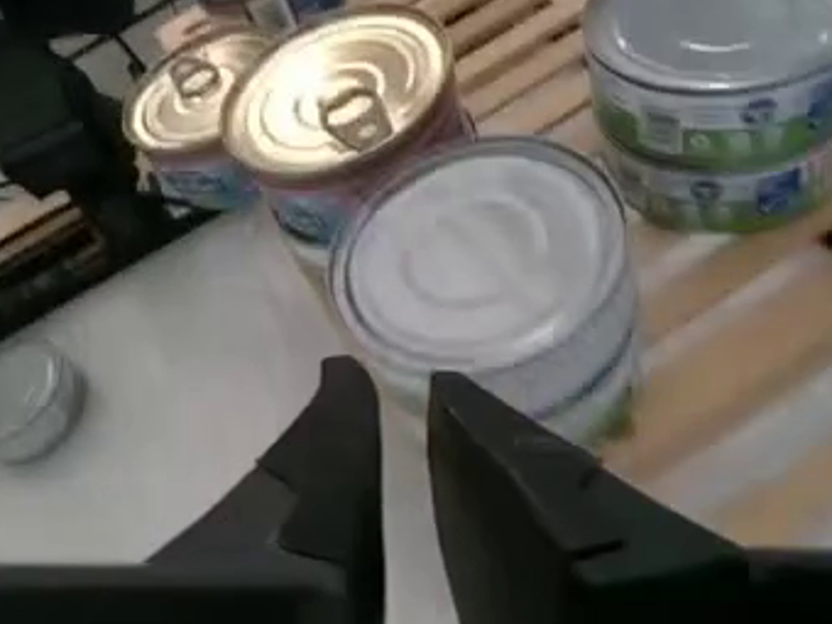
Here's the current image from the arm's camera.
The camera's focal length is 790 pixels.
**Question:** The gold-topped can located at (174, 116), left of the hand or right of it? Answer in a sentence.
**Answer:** The gold-topped can located at (174, 116) lies to the gripper's left.

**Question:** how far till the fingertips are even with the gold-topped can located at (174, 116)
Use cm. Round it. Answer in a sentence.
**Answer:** To be level with the gold-topped can located at (174, 116), the gripper must still advance 26 centimetres.

